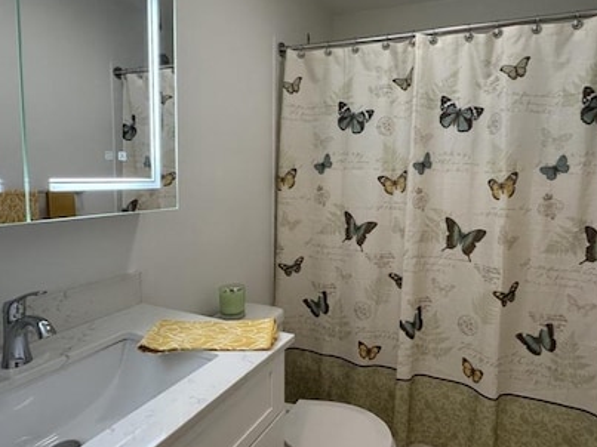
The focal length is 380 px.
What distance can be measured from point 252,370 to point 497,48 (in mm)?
1563

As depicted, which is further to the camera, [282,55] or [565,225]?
[282,55]

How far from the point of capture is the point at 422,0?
2216 mm

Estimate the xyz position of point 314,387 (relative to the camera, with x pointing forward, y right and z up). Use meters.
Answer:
(2.08, 0.10, -0.89)

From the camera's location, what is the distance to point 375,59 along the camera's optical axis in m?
1.75

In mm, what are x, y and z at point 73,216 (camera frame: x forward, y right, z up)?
(1062, -592, 22)

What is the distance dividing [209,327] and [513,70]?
1.53m

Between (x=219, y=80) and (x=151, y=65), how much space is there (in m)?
0.36

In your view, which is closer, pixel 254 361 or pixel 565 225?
pixel 254 361

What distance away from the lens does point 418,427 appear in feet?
6.03

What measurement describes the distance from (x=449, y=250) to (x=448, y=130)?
21.4 inches

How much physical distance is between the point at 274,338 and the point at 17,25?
1.02 m

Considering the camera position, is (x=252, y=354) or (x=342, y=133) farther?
(x=342, y=133)

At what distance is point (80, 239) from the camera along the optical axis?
1165mm

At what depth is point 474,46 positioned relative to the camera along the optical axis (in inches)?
60.5

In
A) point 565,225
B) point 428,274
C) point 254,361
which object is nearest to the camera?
point 254,361

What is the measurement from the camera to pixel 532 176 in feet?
4.88

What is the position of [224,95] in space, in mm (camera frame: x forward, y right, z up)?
(1605, -303, 548)

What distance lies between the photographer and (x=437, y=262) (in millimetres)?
1698

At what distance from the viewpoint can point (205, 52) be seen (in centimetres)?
149

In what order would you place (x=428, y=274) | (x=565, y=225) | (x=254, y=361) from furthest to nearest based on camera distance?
(x=428, y=274) > (x=565, y=225) > (x=254, y=361)

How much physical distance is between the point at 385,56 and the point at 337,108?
338mm

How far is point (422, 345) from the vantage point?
1.77 m
